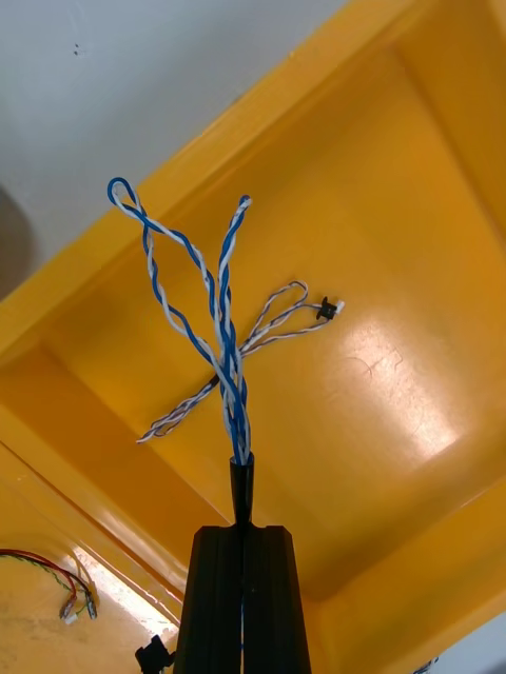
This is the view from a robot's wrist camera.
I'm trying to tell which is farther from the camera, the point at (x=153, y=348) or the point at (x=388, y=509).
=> the point at (x=388, y=509)
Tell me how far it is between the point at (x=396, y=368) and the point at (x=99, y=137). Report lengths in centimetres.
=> roughly 23.2cm
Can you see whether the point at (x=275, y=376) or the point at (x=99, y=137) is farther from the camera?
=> the point at (x=275, y=376)
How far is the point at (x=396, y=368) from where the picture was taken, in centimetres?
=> roughly 28.2cm
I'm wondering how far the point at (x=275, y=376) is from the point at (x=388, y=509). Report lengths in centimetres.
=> roughly 14.6cm
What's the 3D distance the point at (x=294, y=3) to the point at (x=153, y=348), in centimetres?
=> roughly 20.7cm
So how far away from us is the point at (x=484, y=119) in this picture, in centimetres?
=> roughly 21.5cm
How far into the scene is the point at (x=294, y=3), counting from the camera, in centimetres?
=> roughly 21.9cm
